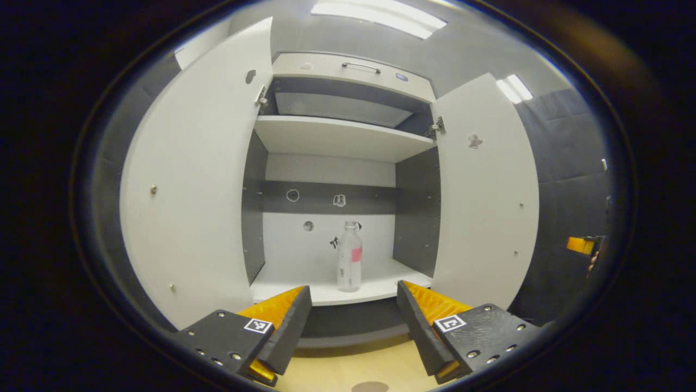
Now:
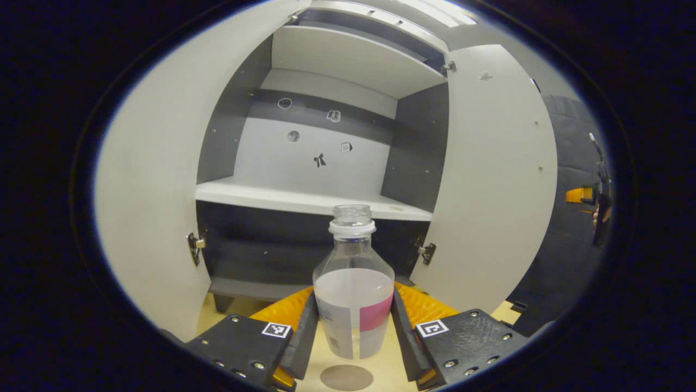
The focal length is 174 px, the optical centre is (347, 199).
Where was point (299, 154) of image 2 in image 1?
[317, 242]
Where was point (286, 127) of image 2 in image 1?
[300, 219]
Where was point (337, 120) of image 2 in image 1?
[343, 203]
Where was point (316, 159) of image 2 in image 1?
[332, 241]
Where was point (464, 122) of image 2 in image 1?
[455, 200]
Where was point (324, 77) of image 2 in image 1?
[321, 160]
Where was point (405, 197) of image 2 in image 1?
[413, 261]
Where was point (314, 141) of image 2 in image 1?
[326, 227]
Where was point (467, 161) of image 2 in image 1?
[458, 239]
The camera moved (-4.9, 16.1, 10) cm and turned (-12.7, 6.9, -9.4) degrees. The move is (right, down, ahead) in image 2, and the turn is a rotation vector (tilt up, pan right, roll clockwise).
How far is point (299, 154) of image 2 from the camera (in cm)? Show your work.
Match in image 1: (317, 242)
Lens distortion: too large to triangulate
Depth by eye ~ 50.4 cm
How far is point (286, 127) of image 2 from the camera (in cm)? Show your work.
Match in image 1: (300, 219)
Lens distortion: too large to triangulate
Depth by eye ~ 46.6 cm
